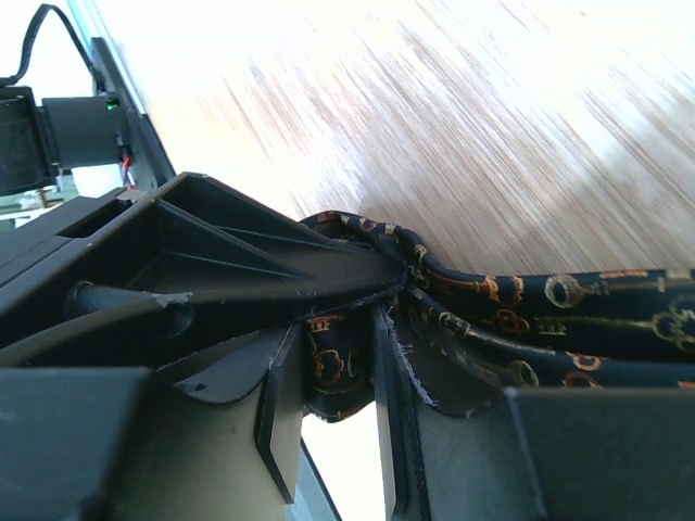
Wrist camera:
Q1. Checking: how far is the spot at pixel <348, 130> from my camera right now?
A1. ~15.8 cm

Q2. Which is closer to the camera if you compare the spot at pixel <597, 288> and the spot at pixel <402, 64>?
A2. the spot at pixel <597, 288>

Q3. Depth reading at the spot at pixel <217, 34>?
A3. ~22.3 cm

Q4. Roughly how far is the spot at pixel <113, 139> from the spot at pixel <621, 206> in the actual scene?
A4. ~41.2 cm

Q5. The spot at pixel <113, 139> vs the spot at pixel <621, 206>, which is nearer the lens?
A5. the spot at pixel <621, 206>

